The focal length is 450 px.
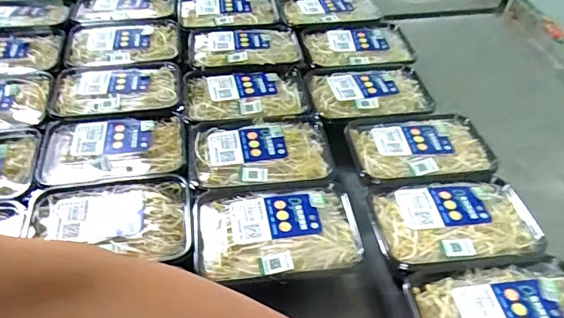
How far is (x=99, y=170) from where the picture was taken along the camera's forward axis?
58.3 cm

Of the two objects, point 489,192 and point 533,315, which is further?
point 489,192

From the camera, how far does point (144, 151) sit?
0.63 metres

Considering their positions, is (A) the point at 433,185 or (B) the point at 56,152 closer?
(A) the point at 433,185

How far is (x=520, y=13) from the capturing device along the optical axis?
43.31 inches

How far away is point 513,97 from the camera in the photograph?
975mm

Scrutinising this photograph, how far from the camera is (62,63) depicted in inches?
32.96

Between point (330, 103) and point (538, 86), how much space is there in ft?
1.75

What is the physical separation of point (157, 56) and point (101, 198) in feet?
1.23

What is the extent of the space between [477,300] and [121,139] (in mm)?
494

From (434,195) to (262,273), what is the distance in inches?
9.21

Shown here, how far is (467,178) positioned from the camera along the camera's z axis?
0.58 m

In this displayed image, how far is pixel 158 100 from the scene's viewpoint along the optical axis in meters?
0.72

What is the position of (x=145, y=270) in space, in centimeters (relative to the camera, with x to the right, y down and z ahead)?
(-9.5, 7.8, 30.9)

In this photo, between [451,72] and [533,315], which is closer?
[533,315]

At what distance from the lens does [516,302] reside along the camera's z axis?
1.512 ft

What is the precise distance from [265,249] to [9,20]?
974 millimetres

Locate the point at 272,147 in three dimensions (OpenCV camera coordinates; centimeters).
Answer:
(-1.3, -1.6, 61.5)

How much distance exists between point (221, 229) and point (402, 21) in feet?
2.73

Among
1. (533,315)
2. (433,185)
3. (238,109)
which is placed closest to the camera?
(533,315)

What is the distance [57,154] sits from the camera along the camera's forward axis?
62.7cm

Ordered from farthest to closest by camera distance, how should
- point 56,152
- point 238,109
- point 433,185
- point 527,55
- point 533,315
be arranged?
point 527,55
point 238,109
point 56,152
point 433,185
point 533,315

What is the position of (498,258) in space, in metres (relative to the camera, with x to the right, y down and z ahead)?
(0.240, 0.110, 0.500)
